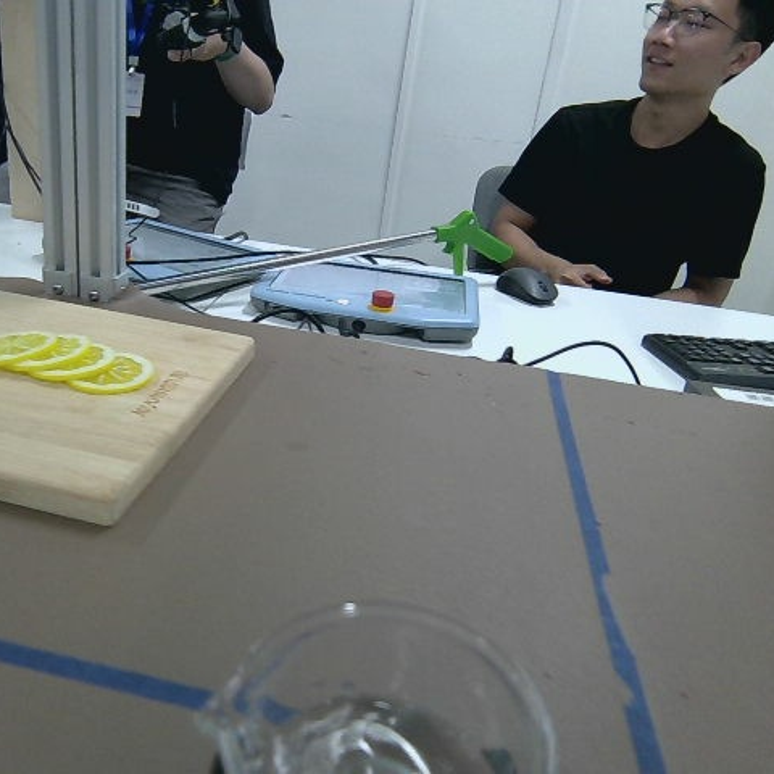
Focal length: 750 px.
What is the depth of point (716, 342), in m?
1.001
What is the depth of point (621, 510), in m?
0.429
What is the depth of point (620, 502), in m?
0.436
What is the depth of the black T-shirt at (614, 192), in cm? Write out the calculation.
Actual span ≈ 47.5 cm
Edge pixels: (511, 173), (755, 220)
Span in pixels = √((755 - 511)² + (220 - 173)²) = 248 px
Distance from the camera = focal length · actual span / span in pixels = 750 · 47.5 / 248 = 143.6 cm
